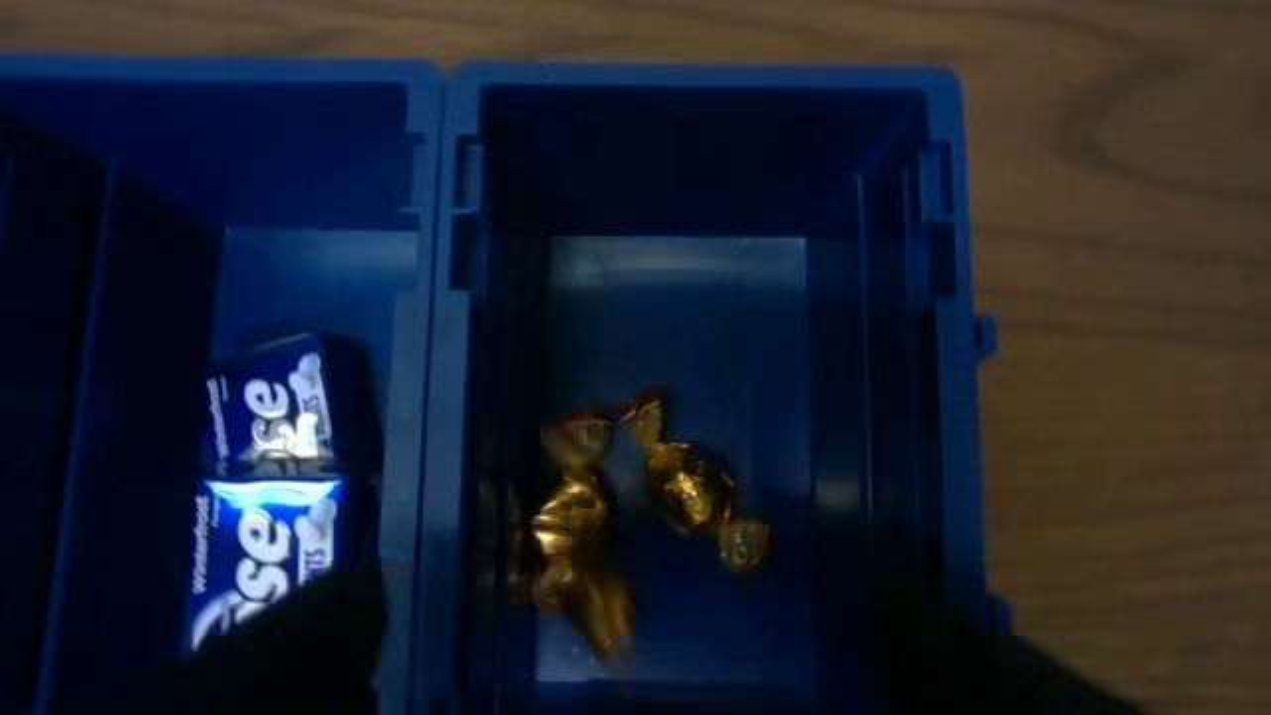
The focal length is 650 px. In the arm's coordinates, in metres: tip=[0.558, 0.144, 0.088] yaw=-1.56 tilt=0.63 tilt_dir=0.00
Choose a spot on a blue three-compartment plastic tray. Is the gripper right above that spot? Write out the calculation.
Blue three-compartment plastic tray: pixel (576, 231)
Spot straight below the gripper: (632, 511)
Error right in the image ≈ -0.018 m
Error up in the image ≈ 0.083 m
Image right, in the arm's axes = (cos(yaw), sin(yaw)) = (cos(-1.56), sin(-1.56)) = (0.011, -1.000)
Image up, in the arm's axes = (-sin(yaw), cos(yaw)) = (1.000, 0.011)
Move = error right · image right + error up · image up = -0.018 · (0.011, -1.000) + 0.083 · (1.000, 0.011) = (0.083, 0.019) m
Target = tip + move = (0.558, 0.144) + (0.083, 0.019) = (0.641, 0.163) m
Distance to move = √(0.083² + 0.019²) = 0.085 m
Lined up (within 0.02 m)? 0.085 ≥ 0.02, so no
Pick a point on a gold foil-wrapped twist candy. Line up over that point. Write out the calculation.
Gold foil-wrapped twist candy: pixel (580, 592)
Spot straight below the gripper: (632, 511)
Error right in the image ≈ -0.013 m
Error up in the image ≈ -0.022 m
Image right, in the arm's axes = (cos(yaw), sin(yaw)) = (cos(-1.56), sin(-1.56)) = (0.011, -1.000)
Image up, in the arm's axes = (-sin(yaw), cos(yaw)) = (1.000, 0.011)
Move = error right · image right + error up · image up = -0.013 · (0.011, -1.000) + (-0.022) · (1.000, 0.011) = (-0.022, 0.013) m
Target = tip + move = (0.558, 0.144) + (-0.022, 0.013) = (0.536, 0.157) m
Distance to move = √((-0.022)² + 0.013²) = 0.026 m
Already lined up (within 0.02 m)? 0.026 ≥ 0.02, so no
